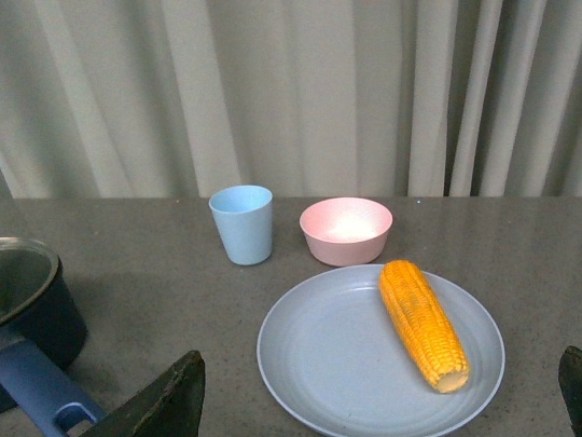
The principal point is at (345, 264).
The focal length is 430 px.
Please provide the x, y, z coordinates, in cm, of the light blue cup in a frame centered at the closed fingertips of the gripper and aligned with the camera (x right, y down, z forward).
(-12.6, -7.4, 40.6)
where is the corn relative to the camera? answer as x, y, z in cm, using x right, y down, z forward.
(7.0, 5.4, 38.5)
